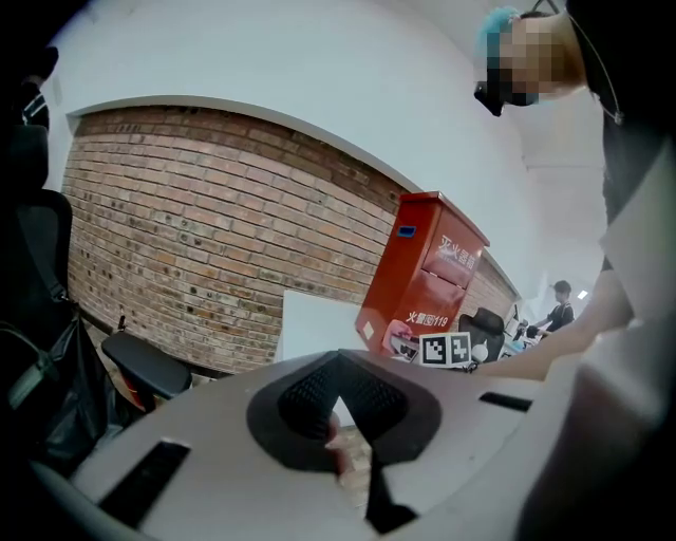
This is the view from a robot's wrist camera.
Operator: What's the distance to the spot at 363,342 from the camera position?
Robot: 53.5 cm
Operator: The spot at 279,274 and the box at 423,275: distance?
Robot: 59.9 cm
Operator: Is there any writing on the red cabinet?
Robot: Yes, the red cabinet has white writing on its front.
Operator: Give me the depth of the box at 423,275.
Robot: 43.0 cm
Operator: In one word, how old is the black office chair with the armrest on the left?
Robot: Unknown
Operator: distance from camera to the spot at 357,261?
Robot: 82.7 cm
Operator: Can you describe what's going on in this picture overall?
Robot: This is a wide, fisheye view of an indoor room with white walls and a large section of exposed brick, with part of a dark gripper-like device in the foreground. A tall red cabinet stands near the middle, with black-and-white square markers in front of it and a black chair off to the left. One person in dark clothing leans in at the upper right, and another is farther back on the right.
